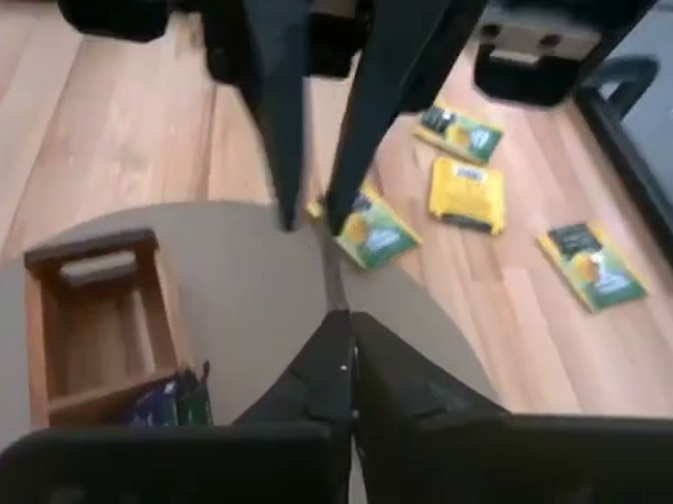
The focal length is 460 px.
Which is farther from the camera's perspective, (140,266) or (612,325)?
(612,325)

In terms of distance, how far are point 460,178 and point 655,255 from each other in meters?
0.177

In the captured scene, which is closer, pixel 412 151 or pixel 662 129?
pixel 412 151

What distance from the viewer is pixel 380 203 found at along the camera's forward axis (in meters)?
0.382

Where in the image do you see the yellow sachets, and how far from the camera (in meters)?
(466, 192), 0.402 meters

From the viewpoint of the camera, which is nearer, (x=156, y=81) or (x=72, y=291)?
(x=72, y=291)

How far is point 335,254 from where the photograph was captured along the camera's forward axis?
334 millimetres

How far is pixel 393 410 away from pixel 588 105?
1.752 feet

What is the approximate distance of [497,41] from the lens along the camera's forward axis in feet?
0.507

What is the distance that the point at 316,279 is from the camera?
1.079 ft

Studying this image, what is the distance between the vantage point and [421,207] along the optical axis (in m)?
0.390

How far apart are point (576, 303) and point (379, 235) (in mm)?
161

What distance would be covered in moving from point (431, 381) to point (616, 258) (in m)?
0.386

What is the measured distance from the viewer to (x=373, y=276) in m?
0.339

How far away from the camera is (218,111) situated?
1.353ft

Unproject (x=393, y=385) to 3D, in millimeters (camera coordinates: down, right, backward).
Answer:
(20, 9, -70)

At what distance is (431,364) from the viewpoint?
0.078m

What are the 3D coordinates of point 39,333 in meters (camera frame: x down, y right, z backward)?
(0.043, -0.155, -0.225)
